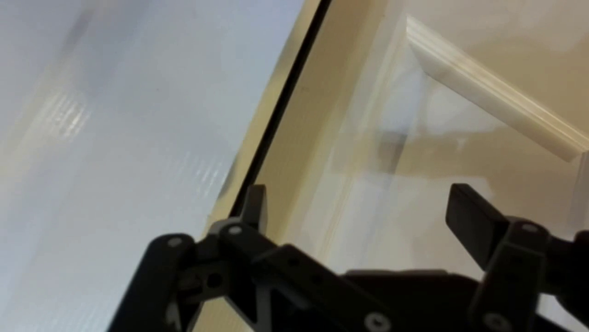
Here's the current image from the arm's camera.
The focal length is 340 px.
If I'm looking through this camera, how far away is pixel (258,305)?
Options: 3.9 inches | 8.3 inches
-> 3.9 inches
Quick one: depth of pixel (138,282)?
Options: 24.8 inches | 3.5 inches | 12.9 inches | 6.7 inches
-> 3.5 inches
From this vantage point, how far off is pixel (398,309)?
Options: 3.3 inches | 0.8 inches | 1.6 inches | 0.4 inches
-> 3.3 inches
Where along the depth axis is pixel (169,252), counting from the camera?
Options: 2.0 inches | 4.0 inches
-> 4.0 inches
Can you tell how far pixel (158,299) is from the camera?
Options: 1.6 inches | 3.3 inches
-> 3.3 inches
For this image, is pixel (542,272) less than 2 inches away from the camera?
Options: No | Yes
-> No
